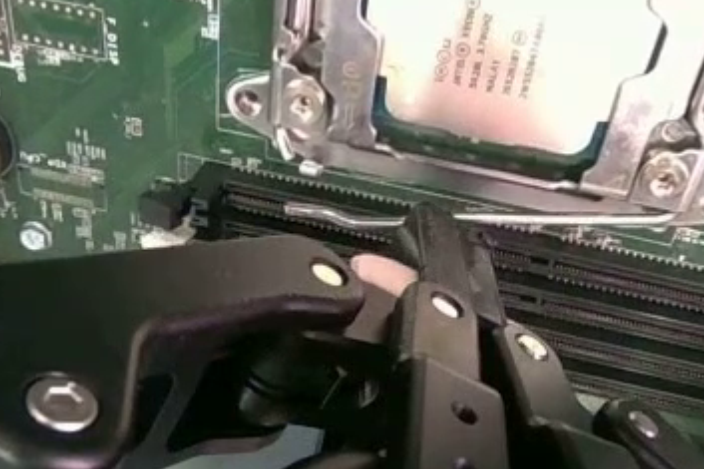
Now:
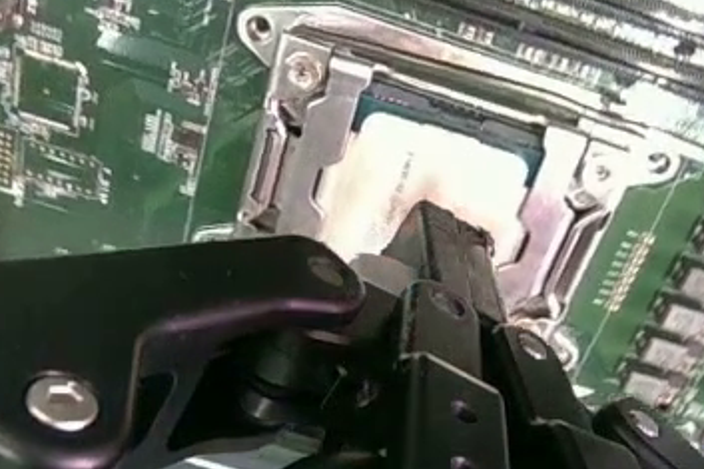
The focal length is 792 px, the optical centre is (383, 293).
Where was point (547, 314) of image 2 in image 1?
[696, 142]
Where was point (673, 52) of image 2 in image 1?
out of view
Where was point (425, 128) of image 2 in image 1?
out of view
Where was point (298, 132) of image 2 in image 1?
out of view
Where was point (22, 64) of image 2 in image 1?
out of view
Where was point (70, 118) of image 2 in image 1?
out of view
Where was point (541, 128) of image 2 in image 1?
out of view
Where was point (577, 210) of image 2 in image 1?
out of view
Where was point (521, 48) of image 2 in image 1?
out of view
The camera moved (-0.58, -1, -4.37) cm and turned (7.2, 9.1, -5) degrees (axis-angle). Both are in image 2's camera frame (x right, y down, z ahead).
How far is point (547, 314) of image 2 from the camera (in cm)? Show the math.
Match in image 1: (696, 142)
Lens distortion: small
Without the rotation = (696, 142) rotated by (-7.2, -9.1, 5) degrees = (562, 269)
Parallax in y = 269 − 314 = -45 px
Pixels from centre = 269 − 293 = -24 px
Depth = (focal length × move down − pixels from centre × move ahead) / parallax = (792 × (-1) − (-24) × (-4.37)) / (-45) = (-792 − 104.88) / (-45) = -896.88 / (-45) = 19.9 cm
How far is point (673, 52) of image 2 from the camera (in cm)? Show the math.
Match in image 1: out of view, so can't triangulate
Depth ≈ 16.7 cm
